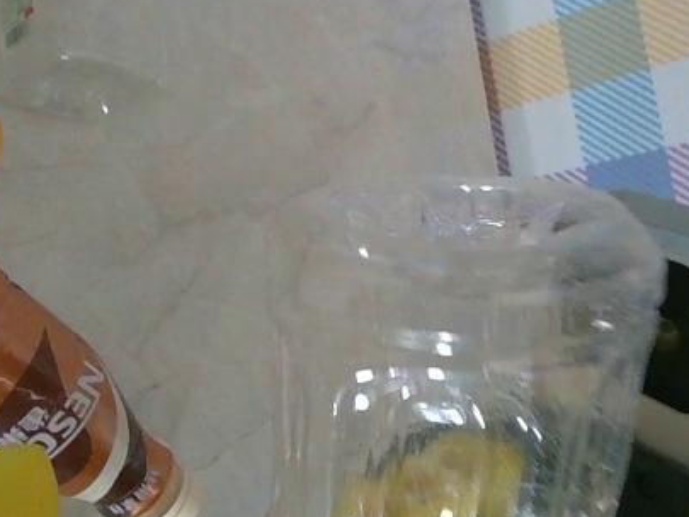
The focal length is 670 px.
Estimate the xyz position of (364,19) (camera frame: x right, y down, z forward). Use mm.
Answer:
(17, -199, 545)

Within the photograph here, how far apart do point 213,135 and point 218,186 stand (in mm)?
30

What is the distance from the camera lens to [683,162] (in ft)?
2.236

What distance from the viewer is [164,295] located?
34.4 cm

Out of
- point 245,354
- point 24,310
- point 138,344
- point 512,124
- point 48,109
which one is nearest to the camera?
point 24,310

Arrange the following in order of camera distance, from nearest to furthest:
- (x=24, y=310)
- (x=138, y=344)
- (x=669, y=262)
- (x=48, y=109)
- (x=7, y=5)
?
(x=669, y=262), (x=24, y=310), (x=7, y=5), (x=48, y=109), (x=138, y=344)

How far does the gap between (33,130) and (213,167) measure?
4.17 inches

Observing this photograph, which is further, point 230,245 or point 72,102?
point 230,245

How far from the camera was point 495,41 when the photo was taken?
0.795m

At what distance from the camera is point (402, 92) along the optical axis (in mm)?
576

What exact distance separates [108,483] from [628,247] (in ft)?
0.695

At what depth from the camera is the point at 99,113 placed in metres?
0.328

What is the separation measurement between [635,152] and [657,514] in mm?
632

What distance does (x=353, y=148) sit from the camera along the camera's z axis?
1.648ft

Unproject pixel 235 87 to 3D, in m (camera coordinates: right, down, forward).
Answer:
(-0.066, -0.105, 0.408)

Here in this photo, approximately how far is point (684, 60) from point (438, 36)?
0.869 ft

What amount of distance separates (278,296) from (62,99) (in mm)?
168

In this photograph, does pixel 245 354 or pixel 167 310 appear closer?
pixel 167 310

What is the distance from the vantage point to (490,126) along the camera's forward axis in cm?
72.4

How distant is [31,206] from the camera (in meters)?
0.294

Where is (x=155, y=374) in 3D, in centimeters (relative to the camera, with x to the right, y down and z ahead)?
(-9.2, 5.7, 33.3)

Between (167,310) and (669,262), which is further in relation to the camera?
(167,310)

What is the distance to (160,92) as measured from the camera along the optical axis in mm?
361
